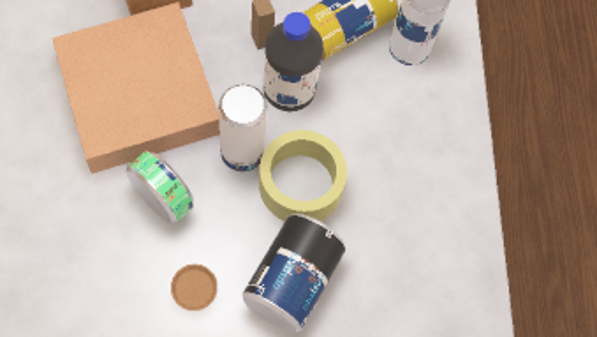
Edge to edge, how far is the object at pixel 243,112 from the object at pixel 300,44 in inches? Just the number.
2
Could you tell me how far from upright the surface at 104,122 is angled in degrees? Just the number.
90
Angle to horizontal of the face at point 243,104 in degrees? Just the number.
0
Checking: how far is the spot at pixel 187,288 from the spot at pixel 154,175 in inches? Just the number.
5
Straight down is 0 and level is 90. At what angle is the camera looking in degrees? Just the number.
22
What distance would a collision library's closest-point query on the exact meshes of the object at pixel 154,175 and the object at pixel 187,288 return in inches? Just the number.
2
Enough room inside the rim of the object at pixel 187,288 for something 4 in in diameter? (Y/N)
N
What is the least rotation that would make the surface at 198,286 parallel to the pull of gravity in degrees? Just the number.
90
